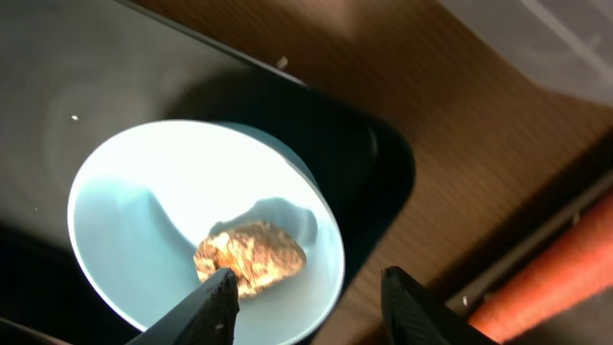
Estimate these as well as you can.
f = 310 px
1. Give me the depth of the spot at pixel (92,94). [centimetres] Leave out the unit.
16.0
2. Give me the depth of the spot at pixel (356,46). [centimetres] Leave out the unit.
14.1
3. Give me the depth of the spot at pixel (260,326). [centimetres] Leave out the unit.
15.1
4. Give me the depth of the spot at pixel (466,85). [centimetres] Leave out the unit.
14.3
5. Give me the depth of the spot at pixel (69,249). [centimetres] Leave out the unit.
19.8
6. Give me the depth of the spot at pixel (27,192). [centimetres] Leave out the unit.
18.6
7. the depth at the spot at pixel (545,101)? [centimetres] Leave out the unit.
14.2
